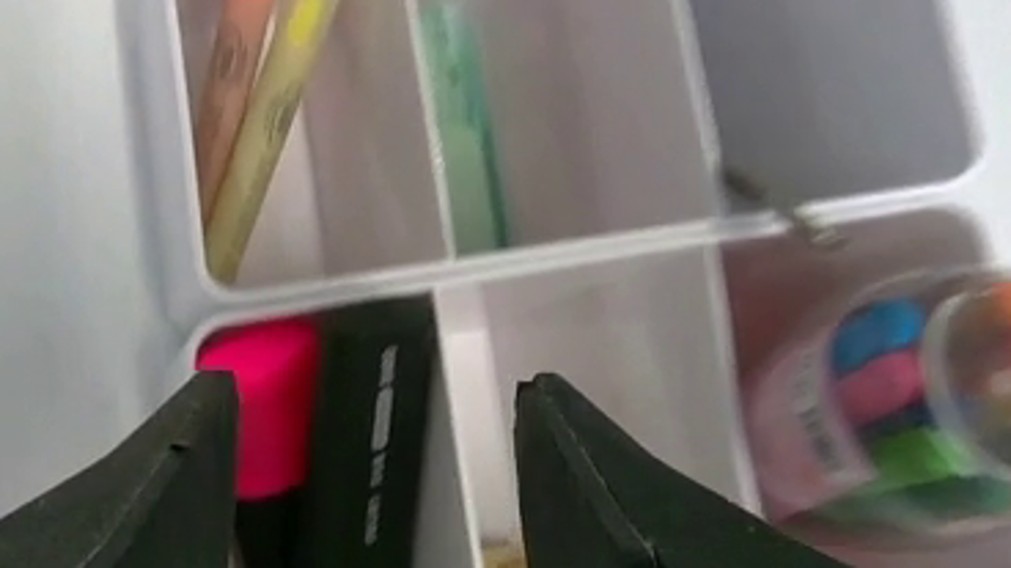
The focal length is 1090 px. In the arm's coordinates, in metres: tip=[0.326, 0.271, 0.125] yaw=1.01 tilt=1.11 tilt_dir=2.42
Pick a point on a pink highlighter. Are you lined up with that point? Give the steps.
Pink highlighter: at (276, 360)
Where the gripper would land, going straight down: (266, 439)
Error right in the image ≈ 0.000 m
Error up in the image ≈ 0.014 m
Image right, in the arm's axes = (cos(yaw), sin(yaw)) = (cos(1.01), sin(1.01)) = (0.532, 0.847)
Image up, in the arm's axes = (-sin(yaw), cos(yaw)) = (-0.847, 0.532)
Move = error right × image right + error up × image up = 0.000 × (0.532, 0.847) + 0.014 × (-0.847, 0.532) = (-0.012, 0.007) m
New position = tip + move = (0.326, 0.271) + (-0.012, 0.007) = (0.314, 0.278) m
Distance to move = √((-0.012)² + 0.007²) = 0.014 m
Lined up (within 0.02 m)? 0.014 < 0.02, so yes
